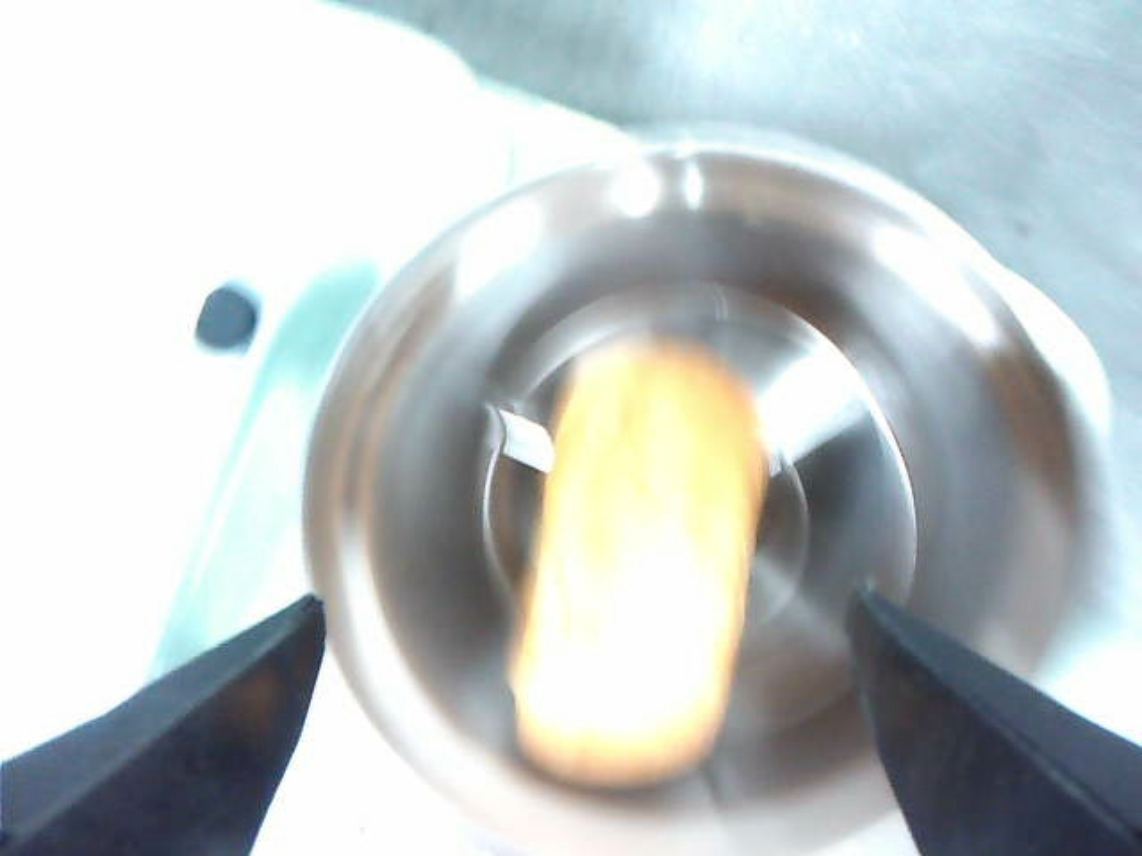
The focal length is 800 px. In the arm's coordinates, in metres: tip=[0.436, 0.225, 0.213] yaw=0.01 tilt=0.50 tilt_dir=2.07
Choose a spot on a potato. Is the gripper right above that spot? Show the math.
Potato: at (639, 553)
Where the gripper would land: (640, 583)
Error right in the image ≈ 0.000 m
Error up in the image ≈ 0.006 m
Image right, in the arm's axes = (cos(yaw), sin(yaw)) = (cos(0.01), sin(0.01)) = (1.000, 0.010)
Image up, in the arm's axes = (-sin(yaw), cos(yaw)) = (-0.010, 1.000)
Move = error right × image right + error up × image up = 0.000 × (1.000, 0.010) + 0.006 × (-0.010, 1.000) = (0.000, 0.006) m
Goal = tip + move = (0.436, 0.225) + (0.000, 0.006) = (0.436, 0.231) m
Length of the move = √(0.000² + 0.006²) = 0.006 m
Lined up (within 0.02 m)? 0.006 < 0.02, so yes
